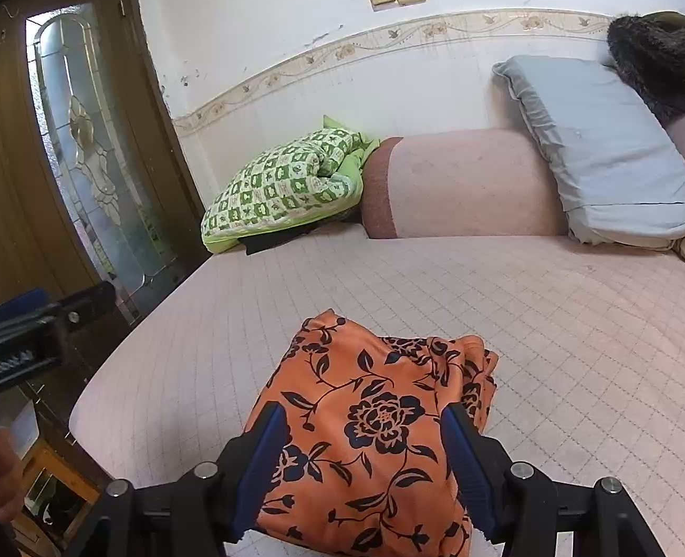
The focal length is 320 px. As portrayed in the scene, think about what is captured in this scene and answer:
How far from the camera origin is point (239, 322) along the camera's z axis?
0.601 meters

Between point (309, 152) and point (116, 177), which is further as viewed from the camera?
point (116, 177)

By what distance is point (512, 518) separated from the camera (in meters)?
0.052

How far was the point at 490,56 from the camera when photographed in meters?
0.714

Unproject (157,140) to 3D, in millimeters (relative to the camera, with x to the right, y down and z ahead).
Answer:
(-801, -623, 1154)

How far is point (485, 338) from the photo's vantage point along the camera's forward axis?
39.8 centimetres

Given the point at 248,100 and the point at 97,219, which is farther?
the point at 248,100

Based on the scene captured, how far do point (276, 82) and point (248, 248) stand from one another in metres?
0.659

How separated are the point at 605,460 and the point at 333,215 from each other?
765mm

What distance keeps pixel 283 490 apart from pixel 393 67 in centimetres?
107.6

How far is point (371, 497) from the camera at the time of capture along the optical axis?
20.9cm

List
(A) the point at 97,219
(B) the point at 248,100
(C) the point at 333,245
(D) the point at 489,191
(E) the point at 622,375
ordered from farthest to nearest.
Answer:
1. (B) the point at 248,100
2. (A) the point at 97,219
3. (C) the point at 333,245
4. (D) the point at 489,191
5. (E) the point at 622,375

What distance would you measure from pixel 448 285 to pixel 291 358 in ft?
1.006

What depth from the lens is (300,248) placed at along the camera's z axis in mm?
822

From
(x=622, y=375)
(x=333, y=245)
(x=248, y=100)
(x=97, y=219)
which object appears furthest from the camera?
(x=248, y=100)

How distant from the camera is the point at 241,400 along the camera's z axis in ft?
1.338

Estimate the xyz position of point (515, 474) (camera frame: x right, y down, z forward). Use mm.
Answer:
(44, 49, 63)

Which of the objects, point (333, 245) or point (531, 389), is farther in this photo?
point (333, 245)

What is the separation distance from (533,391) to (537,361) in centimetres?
4.9

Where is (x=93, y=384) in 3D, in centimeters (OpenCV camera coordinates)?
(-59.7, 22.6, 56.7)

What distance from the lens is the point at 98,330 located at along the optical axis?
916 mm

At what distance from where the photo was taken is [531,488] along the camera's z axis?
0.056m

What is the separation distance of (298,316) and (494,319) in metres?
0.326
